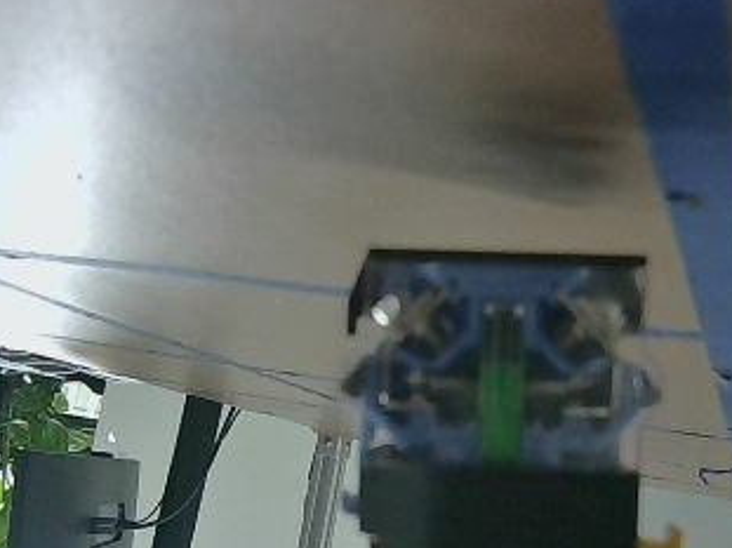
> What's the distance from my viewpoint to the point at <577, 422>? Give it in centimetres. Use a full sentence.
The point at <577, 422> has a depth from the camera of 12.4 centimetres.
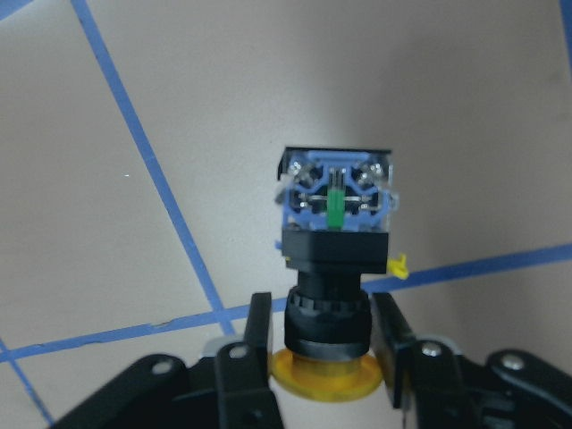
> What's the distance from my viewpoint to the point at <207, 115>? Give it in centimetres. Use a full sentence.
The point at <207, 115> has a depth from the camera of 24.6 centimetres.
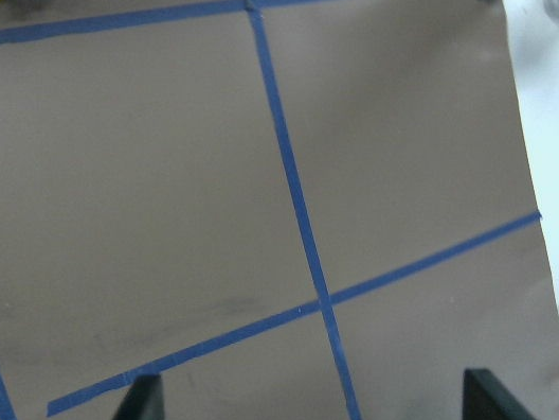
> What's the distance from my viewpoint to the point at <43, 204>? Give it in centimetres. Use a full sentence.
The point at <43, 204> has a depth from the camera of 32.3 centimetres.
